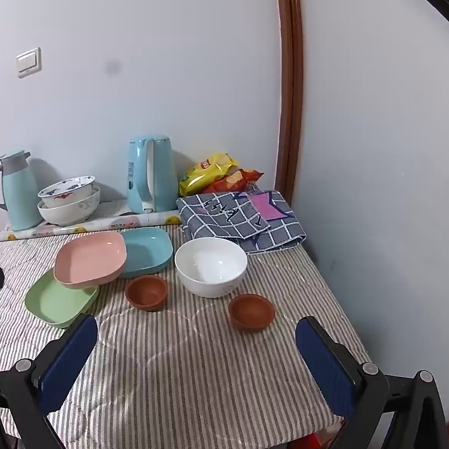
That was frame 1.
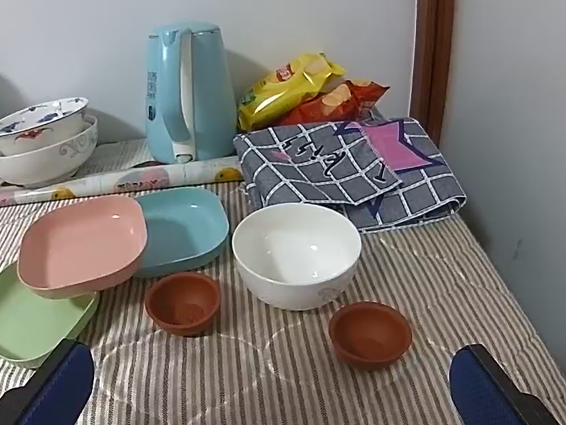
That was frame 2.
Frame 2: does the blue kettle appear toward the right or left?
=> Left.
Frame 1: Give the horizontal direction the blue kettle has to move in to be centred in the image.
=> Right.
